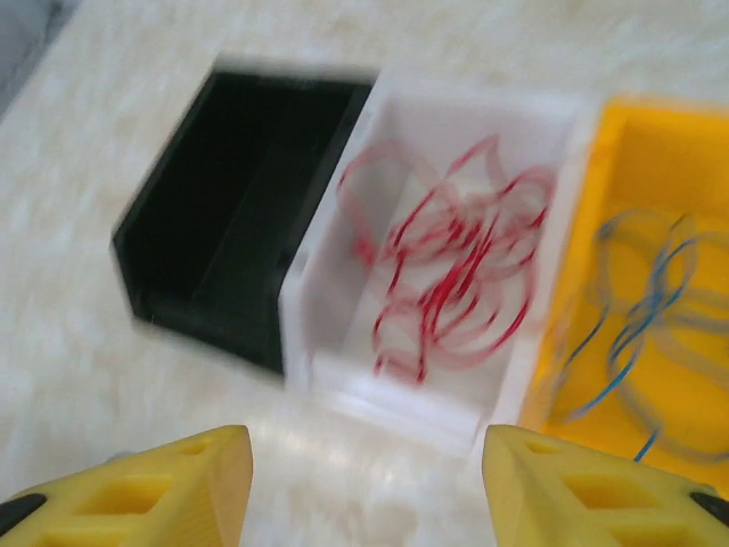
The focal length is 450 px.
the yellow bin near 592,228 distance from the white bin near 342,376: 137 millimeters
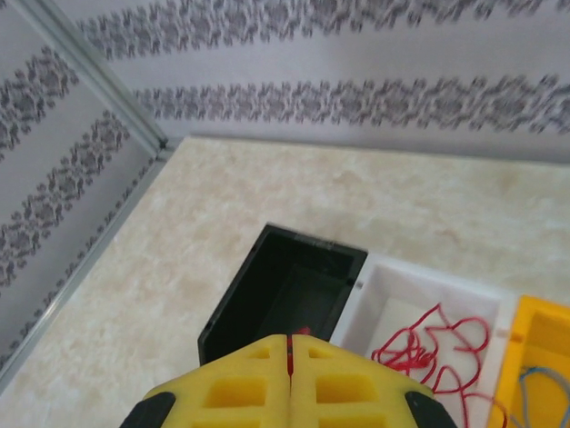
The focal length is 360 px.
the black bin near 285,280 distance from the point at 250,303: 62 millimeters
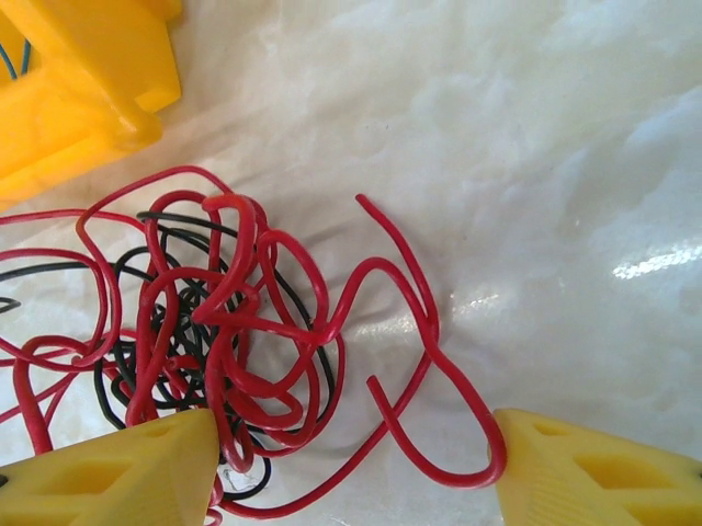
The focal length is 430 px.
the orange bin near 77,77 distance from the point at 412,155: 86 millimeters
